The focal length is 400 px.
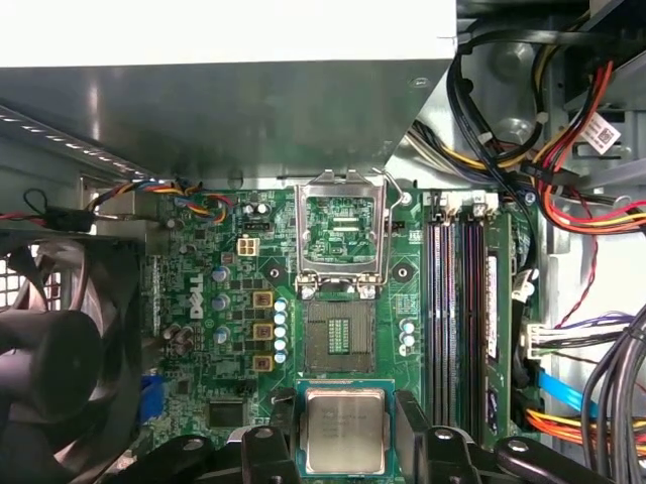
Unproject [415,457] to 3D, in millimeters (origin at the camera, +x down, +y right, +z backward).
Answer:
(59, 26, -111)

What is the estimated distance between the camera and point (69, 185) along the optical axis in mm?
187

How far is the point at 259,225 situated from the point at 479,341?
0.466 feet

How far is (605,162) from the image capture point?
23.6 centimetres

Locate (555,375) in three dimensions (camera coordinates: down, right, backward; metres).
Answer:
(0.080, 0.145, -0.246)

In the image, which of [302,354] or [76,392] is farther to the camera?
[302,354]

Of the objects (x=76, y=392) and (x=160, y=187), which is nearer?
(x=76, y=392)

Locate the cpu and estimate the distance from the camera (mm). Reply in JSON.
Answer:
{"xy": [345, 427], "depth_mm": 149}

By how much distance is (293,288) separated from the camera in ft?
0.77

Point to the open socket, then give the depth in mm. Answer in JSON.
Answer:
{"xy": [340, 338], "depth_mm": 233}

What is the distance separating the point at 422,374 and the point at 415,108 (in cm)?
16.3

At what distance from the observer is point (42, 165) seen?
0.17 metres

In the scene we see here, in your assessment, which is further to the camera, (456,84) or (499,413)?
(456,84)

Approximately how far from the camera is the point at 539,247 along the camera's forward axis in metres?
0.24

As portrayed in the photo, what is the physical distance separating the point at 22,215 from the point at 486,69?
25.1cm

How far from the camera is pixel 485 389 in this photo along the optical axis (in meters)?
0.22

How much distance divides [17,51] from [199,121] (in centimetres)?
5.4

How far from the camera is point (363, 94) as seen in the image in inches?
4.54

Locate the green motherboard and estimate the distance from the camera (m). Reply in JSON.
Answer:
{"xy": [217, 334], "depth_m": 0.227}

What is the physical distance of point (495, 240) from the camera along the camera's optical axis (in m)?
0.21
